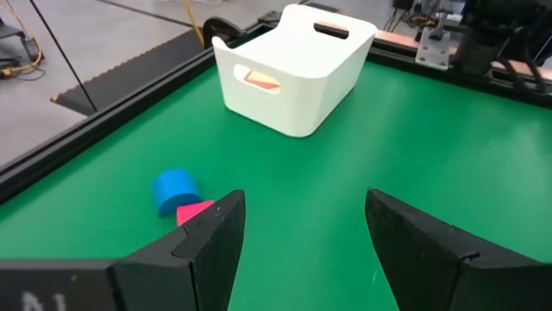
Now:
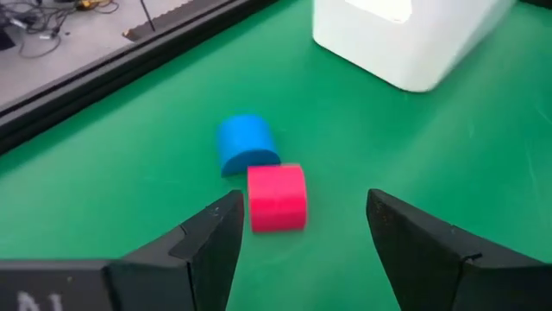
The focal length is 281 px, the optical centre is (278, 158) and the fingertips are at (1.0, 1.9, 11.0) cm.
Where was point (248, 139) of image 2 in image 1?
[177, 187]
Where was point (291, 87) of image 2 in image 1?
[210, 145]
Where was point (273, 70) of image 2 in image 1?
[196, 133]
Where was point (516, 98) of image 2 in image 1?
[368, 133]
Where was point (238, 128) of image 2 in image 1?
[169, 179]
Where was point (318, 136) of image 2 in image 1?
[231, 178]
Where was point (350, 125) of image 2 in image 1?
[254, 168]
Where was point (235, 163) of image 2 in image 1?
[167, 206]
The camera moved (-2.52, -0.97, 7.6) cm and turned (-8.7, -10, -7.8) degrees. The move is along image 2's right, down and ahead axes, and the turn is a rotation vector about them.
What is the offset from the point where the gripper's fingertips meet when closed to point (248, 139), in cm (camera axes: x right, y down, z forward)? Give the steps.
Same point in image 1: (177, 187)
Lens distortion: small, but the shift is too small to rely on once the turn is undone
Estimated depth ≈ 16.2 cm
Right of the camera = (x - centre x) * depth / focal length = (248 - 278) * 16.2 / 281 = -1.7 cm
Down from the camera = (y - centre y) * depth / focal length = (139 - 158) * 16.2 / 281 = -1.1 cm
From the fingertips = (right, down, depth) - fingertips = (-1.7, -1.1, 16.2) - (1.0, 1.9, 11.0) = (-2.7, -3.0, 5.2) cm
Is that point where the fingertips would close? no
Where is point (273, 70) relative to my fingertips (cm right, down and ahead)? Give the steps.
Same point in image 1: (196, 133)
Lens distortion: small, but the shift is too small to rely on once the turn is undone
Estimated depth ≈ 23.6 cm
Right of the camera = (x - centre x) * depth / focal length = (273 - 278) * 23.6 / 281 = -0.4 cm
Down from the camera = (y - centre y) * depth / focal length = (70 - 158) * 23.6 / 281 = -7.4 cm
From the fingertips = (right, down, depth) - fingertips = (-0.4, -7.4, 23.6) - (1.0, 1.9, 11.0) = (-1.4, -9.3, 12.6) cm
Is that point where the fingertips would close? no
